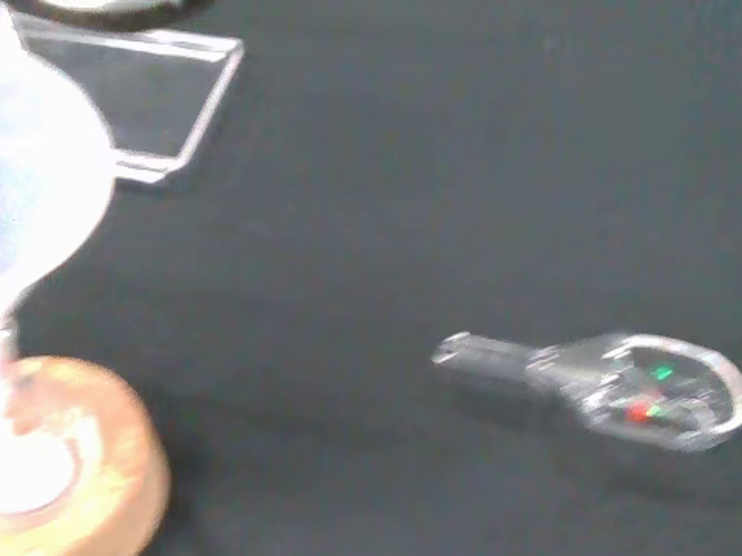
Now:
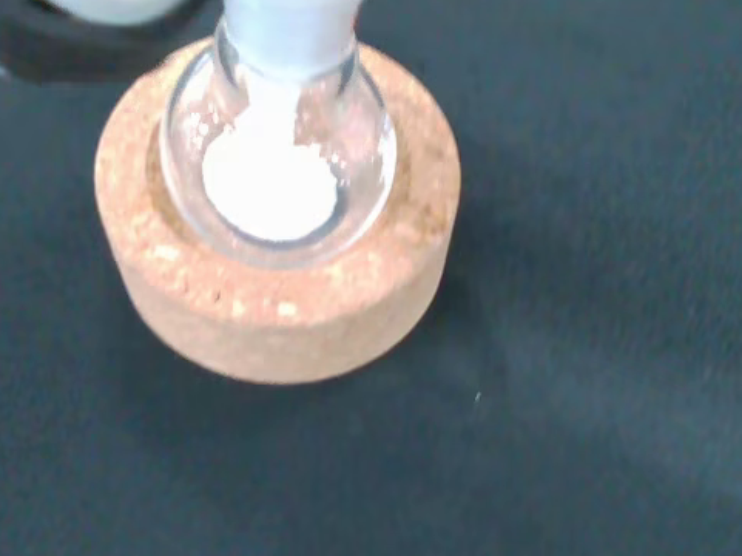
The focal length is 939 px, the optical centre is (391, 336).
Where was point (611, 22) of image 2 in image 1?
[270, 284]
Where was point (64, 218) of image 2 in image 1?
out of view
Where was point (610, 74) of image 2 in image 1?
[272, 321]
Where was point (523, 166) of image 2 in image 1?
[217, 402]
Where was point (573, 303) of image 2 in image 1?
[259, 491]
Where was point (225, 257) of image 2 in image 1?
out of view
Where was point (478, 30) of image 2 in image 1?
[176, 313]
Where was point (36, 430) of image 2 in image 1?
out of view
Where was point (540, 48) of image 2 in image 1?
[221, 315]
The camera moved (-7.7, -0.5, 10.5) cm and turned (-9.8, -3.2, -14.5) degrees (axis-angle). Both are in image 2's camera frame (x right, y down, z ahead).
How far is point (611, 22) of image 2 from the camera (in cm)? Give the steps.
Same point in image 1: (270, 284)
Lens distortion: small
Corrected for the turn = (270, 284) rotated by (9.8, 3.2, 14.5) degrees = (358, 99)
Disparity in x = 358 - 611 = -253 px
Pixels from centre = 358 - 391 = -33 px
Depth = (focal length × move right - pixels from centre × move ahead) / disparity = (939 × (-7.7) - (-33) × 10.5) / (-253) = (-7230.3 - (-346.5)) / (-253) = -6883.8 / (-253) = 27.2 cm
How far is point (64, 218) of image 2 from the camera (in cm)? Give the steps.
Same point in image 1: out of view, so can't triangulate
Depth by eye ≈ 22.7 cm
